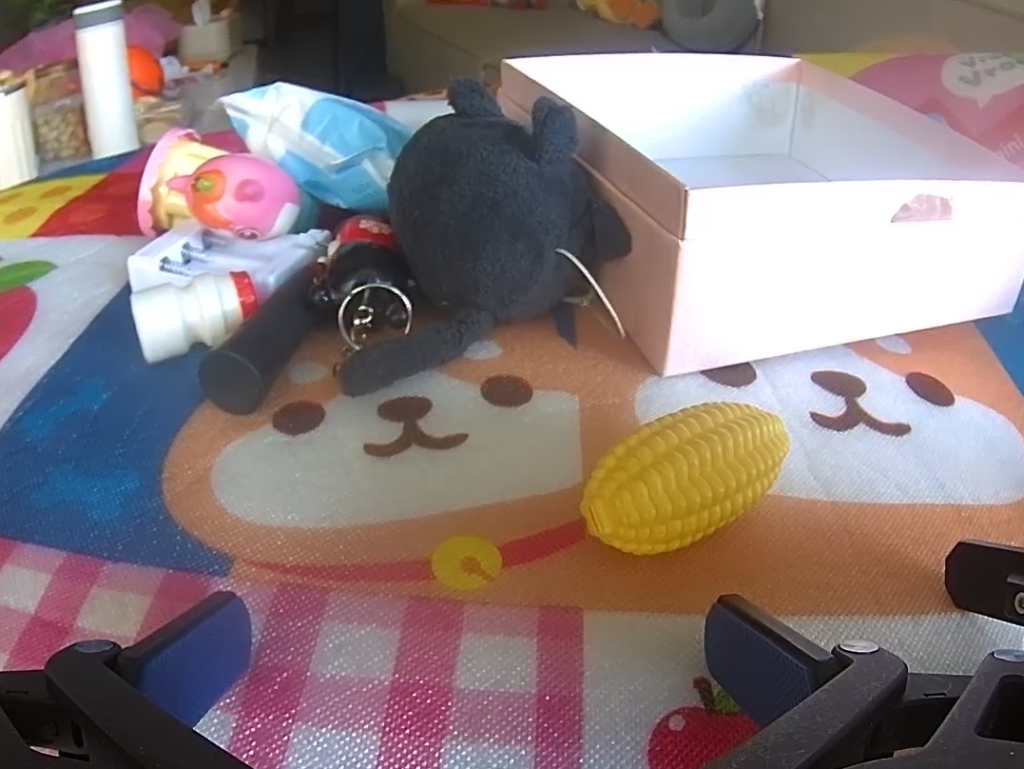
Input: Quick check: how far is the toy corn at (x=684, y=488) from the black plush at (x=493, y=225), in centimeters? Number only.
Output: 10.6
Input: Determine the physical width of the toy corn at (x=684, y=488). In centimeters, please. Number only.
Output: 3.1
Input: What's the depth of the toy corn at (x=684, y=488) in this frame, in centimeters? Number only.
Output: 15.8
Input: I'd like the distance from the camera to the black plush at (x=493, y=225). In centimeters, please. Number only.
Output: 21.7
